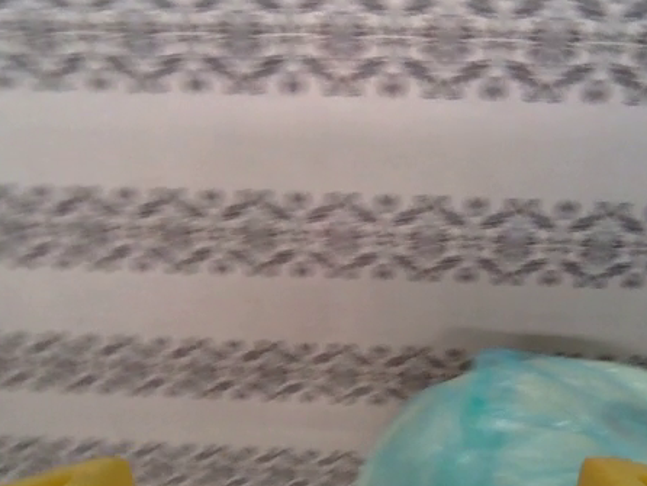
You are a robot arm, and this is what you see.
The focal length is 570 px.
Please tell me whether point (x=646, y=354) or point (x=176, y=52) is farther from the camera.
=> point (x=646, y=354)
Point (x=607, y=209) is how far from the camera (millimetres)? No need to be exact.
=> about 369 mm
I want to know how far point (x=279, y=264) is from the camera. (in millimetres) No need to be exact.
=> about 418 mm
Which is farther out, point (x=595, y=308) or point (x=353, y=23)?
=> point (x=595, y=308)
Please tell me the depth of point (x=42, y=22) as seen from the camera. (in millimetres) No need to be exact.
=> about 343 mm
I want to know how far point (x=646, y=354) is from point (x=595, y=308). (in millimetres) No need to be exact.
=> about 67 mm
